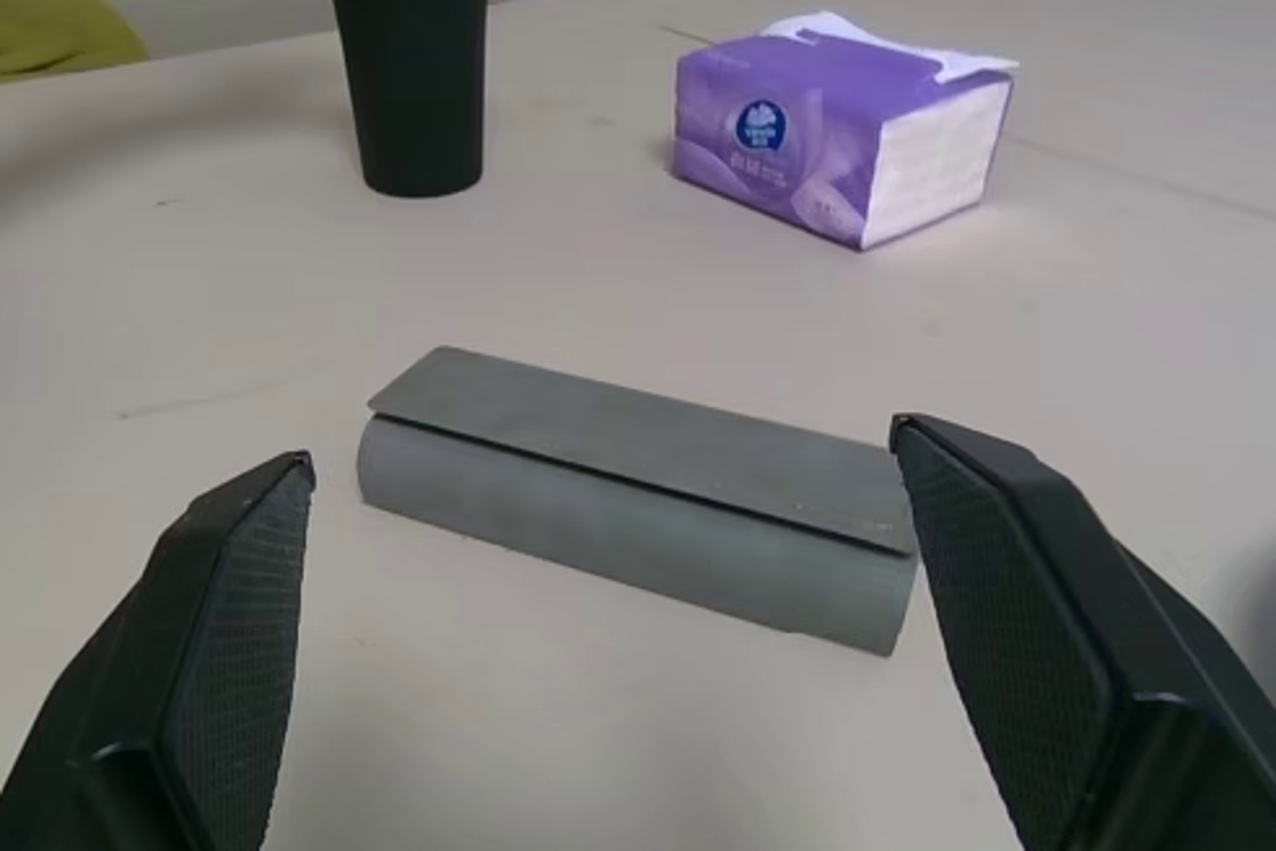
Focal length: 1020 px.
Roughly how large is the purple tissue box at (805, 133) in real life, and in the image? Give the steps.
Actual size ≈ 14.9 cm
Edge pixels: (676, 106), (988, 172)
Size in the image = √((988 − 676)² + (172 − 106)²) = 319 px
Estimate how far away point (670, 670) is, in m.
0.258
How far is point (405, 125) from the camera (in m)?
0.483
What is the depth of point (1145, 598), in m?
0.086
